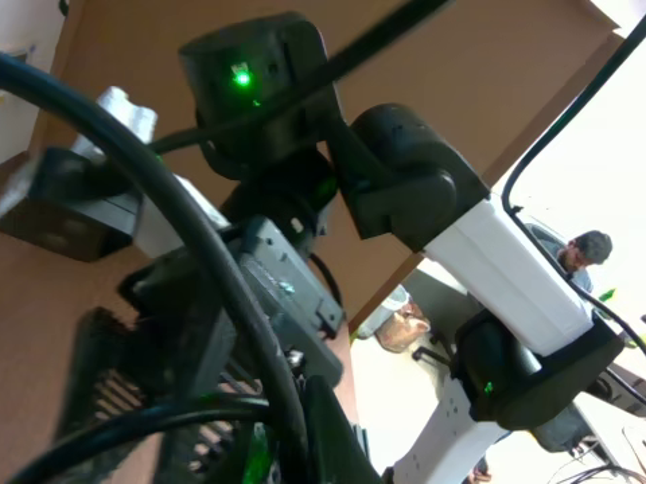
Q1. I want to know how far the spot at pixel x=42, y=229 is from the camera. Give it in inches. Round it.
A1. 6

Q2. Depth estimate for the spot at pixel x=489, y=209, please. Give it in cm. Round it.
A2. 27

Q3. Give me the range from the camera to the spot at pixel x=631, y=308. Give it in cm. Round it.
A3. 302

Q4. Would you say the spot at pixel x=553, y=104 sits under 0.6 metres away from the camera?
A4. No.

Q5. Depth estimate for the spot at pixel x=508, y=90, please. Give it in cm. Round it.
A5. 82

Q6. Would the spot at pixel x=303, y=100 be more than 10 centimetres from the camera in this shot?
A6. Yes.

